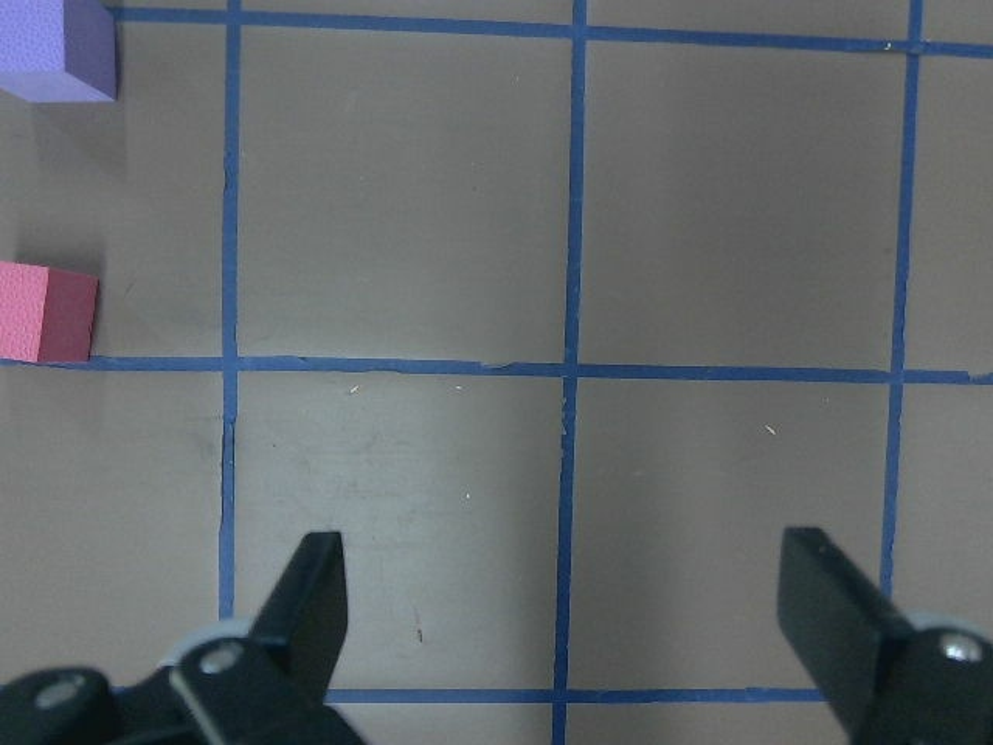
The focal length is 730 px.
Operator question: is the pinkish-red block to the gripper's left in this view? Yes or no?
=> Yes.
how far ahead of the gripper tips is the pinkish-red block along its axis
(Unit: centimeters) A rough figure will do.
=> Approximately 29 centimeters.
